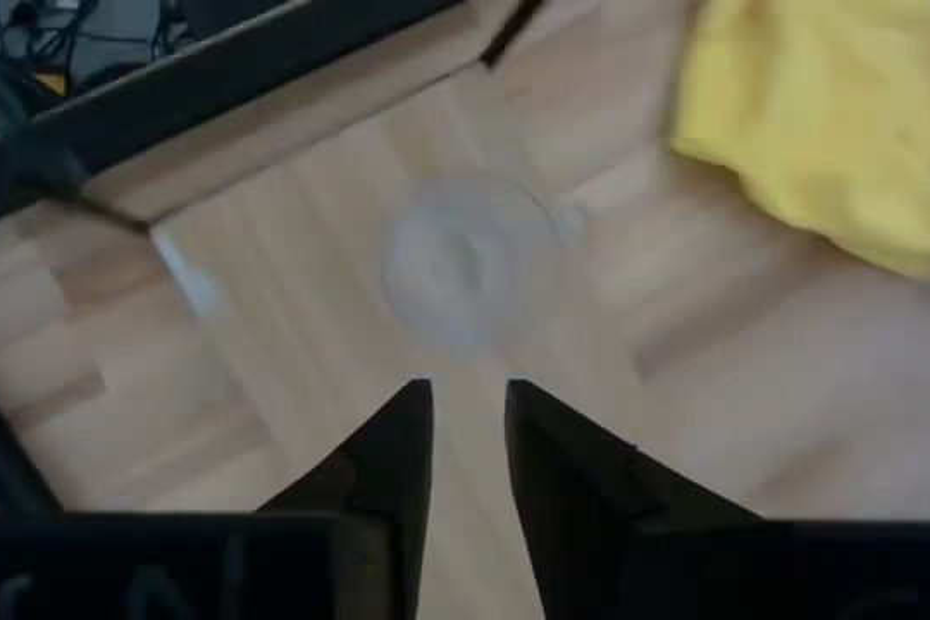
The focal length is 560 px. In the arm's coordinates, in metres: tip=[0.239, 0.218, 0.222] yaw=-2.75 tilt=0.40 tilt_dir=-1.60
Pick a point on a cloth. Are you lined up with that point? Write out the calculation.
Cloth: at (836, 121)
Going straight down, the gripper lands at: (384, 358)
Offset right in the picture ≈ 0.291 m
Offset up in the picture ≈ 0.149 m
Picture right, in the arm's axes = (cos(yaw), sin(yaw)) = (cos(-2.75), sin(-2.75)) = (-0.924, -0.382)
Picture up, in the arm's axes = (-sin(yaw), cos(yaw)) = (0.382, -0.924)
Move = offset right × picture right + offset up × picture up = 0.291 × (-0.924, -0.382) + 0.149 × (0.382, -0.924) = (-0.212, -0.249) m
Target = tip + move = (0.239, 0.218) + (-0.212, -0.249) = (0.027, -0.031) m
Distance to move = √((-0.212)² + (-0.249)²) = 0.327 m
Lined up (within 0.02 m)? 0.327 ≥ 0.02, so no
